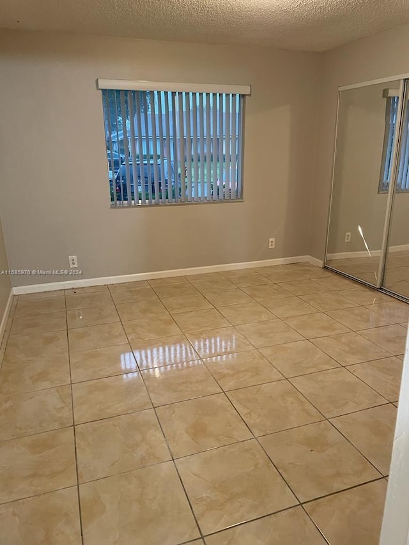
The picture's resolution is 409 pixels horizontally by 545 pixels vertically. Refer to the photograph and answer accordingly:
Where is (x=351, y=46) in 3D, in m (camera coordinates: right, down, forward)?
(1.40, -2.15, 3.86)

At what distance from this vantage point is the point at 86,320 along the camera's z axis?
3.29 metres

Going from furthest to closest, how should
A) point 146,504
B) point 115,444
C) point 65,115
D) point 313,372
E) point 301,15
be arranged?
point 65,115, point 301,15, point 313,372, point 115,444, point 146,504

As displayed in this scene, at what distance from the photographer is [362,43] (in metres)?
3.71

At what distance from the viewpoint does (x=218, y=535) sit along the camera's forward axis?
57.1 inches

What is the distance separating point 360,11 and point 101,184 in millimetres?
2538

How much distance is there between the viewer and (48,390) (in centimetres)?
233

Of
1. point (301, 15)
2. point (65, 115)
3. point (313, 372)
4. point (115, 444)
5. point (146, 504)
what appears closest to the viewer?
point (146, 504)

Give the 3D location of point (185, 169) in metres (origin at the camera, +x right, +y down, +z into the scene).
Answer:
(-0.19, -1.04, 4.10)

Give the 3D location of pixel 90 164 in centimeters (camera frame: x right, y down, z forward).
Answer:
(-106, -101, 378)

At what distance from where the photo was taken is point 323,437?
75.8 inches

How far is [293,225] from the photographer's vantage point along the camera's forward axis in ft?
15.4

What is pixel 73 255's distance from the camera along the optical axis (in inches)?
155

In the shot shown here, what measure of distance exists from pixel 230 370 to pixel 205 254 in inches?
82.1

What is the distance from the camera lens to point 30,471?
68.3 inches

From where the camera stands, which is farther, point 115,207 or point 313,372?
point 115,207

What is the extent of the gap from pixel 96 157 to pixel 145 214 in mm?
707

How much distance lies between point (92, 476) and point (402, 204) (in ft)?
10.8

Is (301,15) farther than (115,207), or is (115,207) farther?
(115,207)

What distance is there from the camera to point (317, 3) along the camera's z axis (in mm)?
2791

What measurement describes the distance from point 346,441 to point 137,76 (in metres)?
3.40

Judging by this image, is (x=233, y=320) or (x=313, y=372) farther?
(x=233, y=320)

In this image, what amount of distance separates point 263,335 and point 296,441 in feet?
3.76
